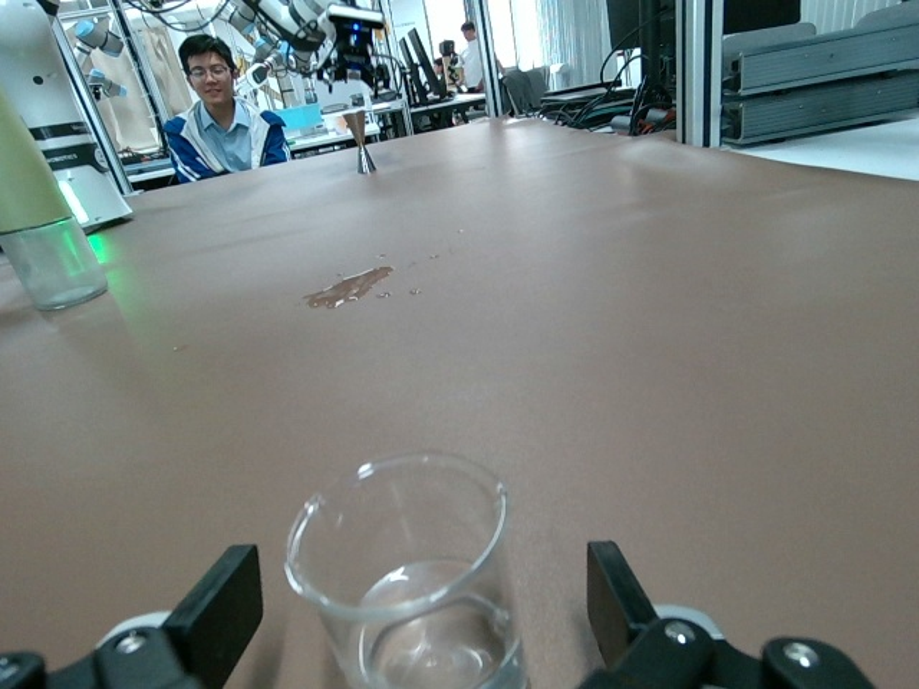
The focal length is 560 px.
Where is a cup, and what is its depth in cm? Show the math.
Pixel: (397, 549)
Opposite edges: (295, 589), (506, 567)
Size in the image = sqrt((506 - 295)^2 + (589 - 567)^2) = 212 px
Real size: about 6.9 cm
Depth = focal length * real size / size in the image = 560 * 6.9 / 212 = 18.2 cm
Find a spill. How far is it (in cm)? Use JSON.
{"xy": [352, 287], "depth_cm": 47.1}
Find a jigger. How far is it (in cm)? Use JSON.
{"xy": [368, 165], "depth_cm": 112.9}
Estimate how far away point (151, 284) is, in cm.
60.6
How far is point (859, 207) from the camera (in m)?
0.43
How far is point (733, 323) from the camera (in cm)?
30.0
